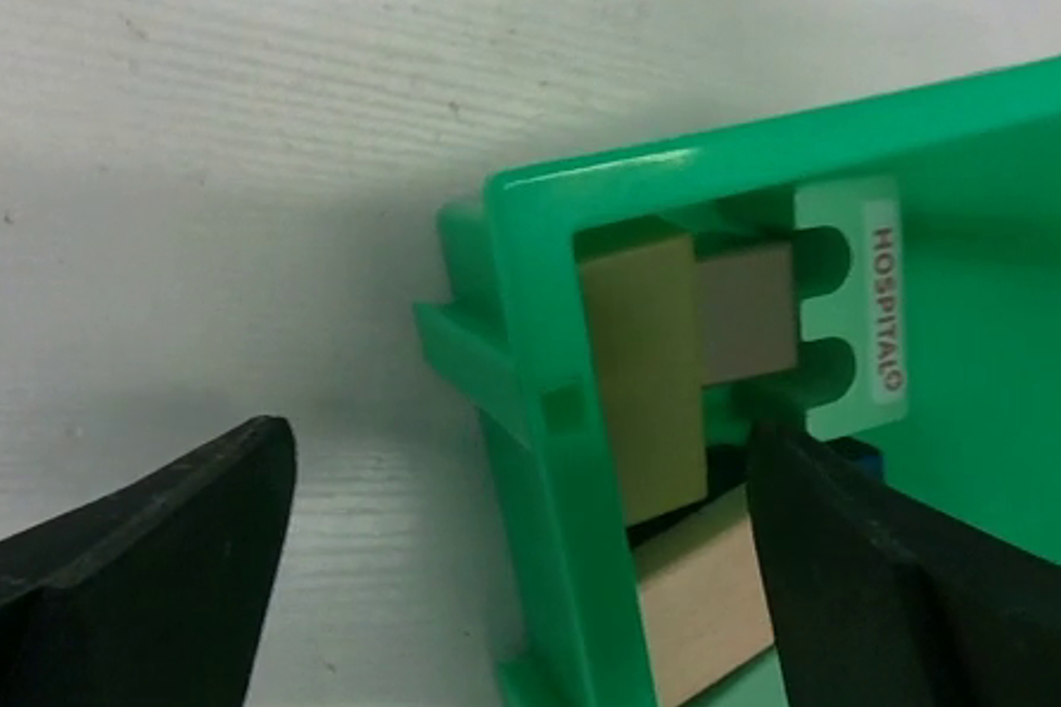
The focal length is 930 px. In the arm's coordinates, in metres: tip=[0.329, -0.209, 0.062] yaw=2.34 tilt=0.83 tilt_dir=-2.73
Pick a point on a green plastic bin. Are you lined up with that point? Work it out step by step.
Green plastic bin: at (1007, 157)
Where the gripper would land if lowered straight down: (419, 416)
Error right in the picture: about 0.107 m
Error up in the picture: about 0.056 m
Picture right, in the arm's axes = (cos(yaw), sin(yaw)) = (cos(2.34), sin(2.34)) = (-0.696, 0.718)
Picture up, in the arm's axes = (-sin(yaw), cos(yaw)) = (-0.718, -0.696)
Move = error right * picture right + error up * picture up = 0.107 * (-0.696, 0.718) + 0.056 * (-0.718, -0.696) = (-0.115, 0.038) m
Goal = tip + move = (0.329, -0.209) + (-0.115, 0.038) = (0.214, -0.171) m
Distance to move = sqrt((-0.115)^2 + 0.038^2) = 0.121 m
Lined up (within 0.02 m)? 0.121 >= 0.02, so no
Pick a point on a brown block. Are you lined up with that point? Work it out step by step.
Brown block: at (748, 309)
Where the gripper would land if lowered straight down: (419, 416)
Error right in the picture: about 0.068 m
Error up in the picture: about 0.024 m
Picture right, in the arm's axes = (cos(yaw), sin(yaw)) = (cos(2.34), sin(2.34)) = (-0.696, 0.718)
Picture up, in the arm's axes = (-sin(yaw), cos(yaw)) = (-0.718, -0.696)
Move = error right * picture right + error up * picture up = 0.068 * (-0.696, 0.718) + 0.024 * (-0.718, -0.696) = (-0.065, 0.032) m
Goal = tip + move = (0.329, -0.209) + (-0.065, 0.032) = (0.264, -0.177) m
Distance to move = sqrt((-0.065)^2 + 0.032^2) = 0.072 m
Lined up (within 0.02 m)? 0.072 >= 0.02, so no
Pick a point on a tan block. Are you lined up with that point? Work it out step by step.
Tan block: at (706, 625)
Where the gripper would land if lowered straight down: (419, 416)
Error right in the picture: about 0.044 m
Error up in the picture: about -0.034 m
Picture right, in the arm's axes = (cos(yaw), sin(yaw)) = (cos(2.34), sin(2.34)) = (-0.696, 0.718)
Picture up, in the arm's axes = (-sin(yaw), cos(yaw)) = (-0.718, -0.696)
Move = error right * picture right + error up * picture up = 0.044 * (-0.696, 0.718) + (-0.034) * (-0.718, -0.696) = (-0.006, 0.055) m
Goal = tip + move = (0.329, -0.209) + (-0.006, 0.055) = (0.323, -0.154) m
Distance to move = sqrt((-0.006)^2 + 0.055^2) = 0.055 m
Lined up (within 0.02 m)? 0.055 >= 0.02, so no
